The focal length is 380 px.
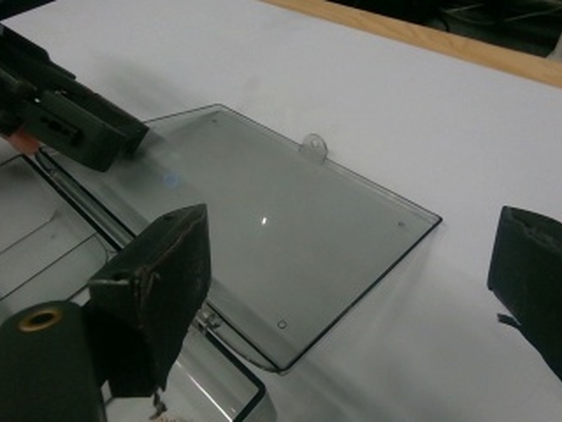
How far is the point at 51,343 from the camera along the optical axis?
58 millimetres

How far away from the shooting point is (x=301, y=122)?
27.0 cm

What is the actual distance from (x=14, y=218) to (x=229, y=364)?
168 millimetres

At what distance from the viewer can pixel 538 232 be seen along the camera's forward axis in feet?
0.248

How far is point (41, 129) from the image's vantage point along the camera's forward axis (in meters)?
0.195

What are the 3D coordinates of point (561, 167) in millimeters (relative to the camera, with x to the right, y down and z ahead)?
(167, -26, 213)

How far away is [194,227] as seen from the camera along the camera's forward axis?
0.084 metres

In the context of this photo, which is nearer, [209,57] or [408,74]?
[408,74]

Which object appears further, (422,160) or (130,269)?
(422,160)

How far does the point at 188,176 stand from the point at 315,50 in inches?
6.91

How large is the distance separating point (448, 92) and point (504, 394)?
21.1 cm

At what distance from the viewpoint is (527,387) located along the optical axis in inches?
5.58

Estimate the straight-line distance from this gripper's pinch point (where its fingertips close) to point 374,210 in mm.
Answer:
105

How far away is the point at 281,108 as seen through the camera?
0.934 ft

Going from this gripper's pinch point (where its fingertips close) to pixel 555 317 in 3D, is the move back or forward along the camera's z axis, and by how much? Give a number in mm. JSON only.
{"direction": "back", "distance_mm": 42}

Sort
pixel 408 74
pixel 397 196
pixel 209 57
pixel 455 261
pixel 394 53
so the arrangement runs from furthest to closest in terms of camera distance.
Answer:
pixel 209 57, pixel 394 53, pixel 408 74, pixel 397 196, pixel 455 261

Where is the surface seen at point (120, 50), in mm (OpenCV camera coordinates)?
(-154, -155, 380)

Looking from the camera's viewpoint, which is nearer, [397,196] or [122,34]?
[397,196]

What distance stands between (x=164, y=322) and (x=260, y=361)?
10.2cm

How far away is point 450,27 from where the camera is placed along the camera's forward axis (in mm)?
1615

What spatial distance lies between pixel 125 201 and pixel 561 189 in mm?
255

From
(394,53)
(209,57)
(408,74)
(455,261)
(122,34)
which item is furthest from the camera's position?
(122,34)

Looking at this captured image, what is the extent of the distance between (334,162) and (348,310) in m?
0.100

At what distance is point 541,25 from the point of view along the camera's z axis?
1.535m

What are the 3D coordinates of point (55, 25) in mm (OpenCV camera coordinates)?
(-247, -204, 439)

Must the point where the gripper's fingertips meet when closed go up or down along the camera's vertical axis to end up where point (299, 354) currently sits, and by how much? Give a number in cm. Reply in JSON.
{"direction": "down", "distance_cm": 5.5}

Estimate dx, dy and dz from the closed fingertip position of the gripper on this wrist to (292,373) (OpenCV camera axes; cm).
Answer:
(-1.3, 6.1, 4.8)
